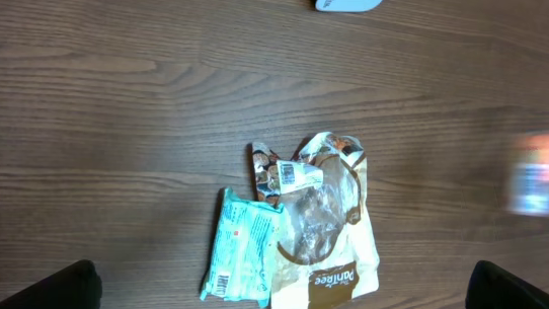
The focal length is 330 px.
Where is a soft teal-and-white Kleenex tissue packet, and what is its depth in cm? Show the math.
Pixel: (242, 263)
Endpoints: (234, 300), (256, 202)
Apparent span = sqrt((256 - 234)**2 + (300 - 202)**2) = 100 px
Physical span ~ 11.3 cm
Depth = focal length * physical span / apparent span = 330 * 11.3 / 100 = 37.3 cm
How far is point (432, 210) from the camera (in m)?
0.46
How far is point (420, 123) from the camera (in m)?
0.46
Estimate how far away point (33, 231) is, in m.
0.33
